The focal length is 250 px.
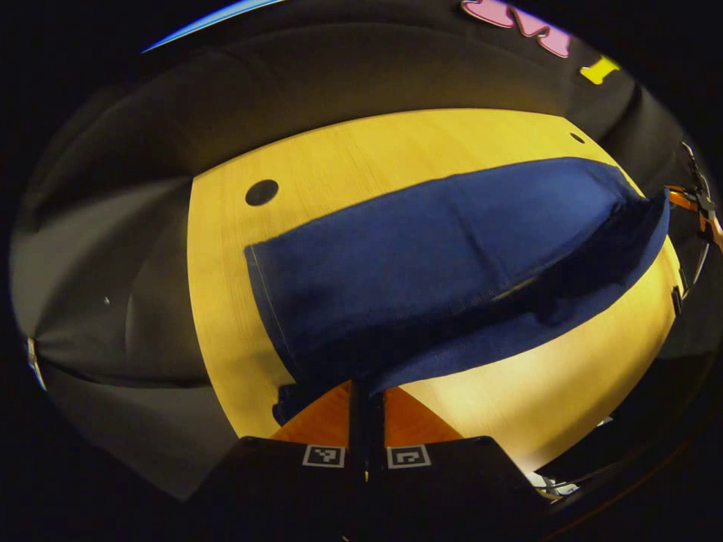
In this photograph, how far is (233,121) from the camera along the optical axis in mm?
257

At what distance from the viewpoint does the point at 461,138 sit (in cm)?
33.2

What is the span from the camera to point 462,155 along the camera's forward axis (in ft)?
1.04

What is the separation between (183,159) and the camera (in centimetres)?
27.6

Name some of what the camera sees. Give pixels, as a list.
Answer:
- yellow wooden table (339, 165)

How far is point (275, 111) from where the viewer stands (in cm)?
27.7

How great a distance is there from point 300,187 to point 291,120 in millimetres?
157

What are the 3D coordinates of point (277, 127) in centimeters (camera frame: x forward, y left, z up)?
(31.8, 14.2, 27.2)

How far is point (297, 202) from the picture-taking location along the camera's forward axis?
299 mm

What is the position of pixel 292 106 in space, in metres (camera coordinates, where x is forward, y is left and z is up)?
(0.280, 0.110, 0.291)

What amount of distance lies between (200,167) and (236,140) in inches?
3.54

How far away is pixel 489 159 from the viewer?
1.021 feet

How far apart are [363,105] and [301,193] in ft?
0.75

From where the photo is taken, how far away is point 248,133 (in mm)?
302
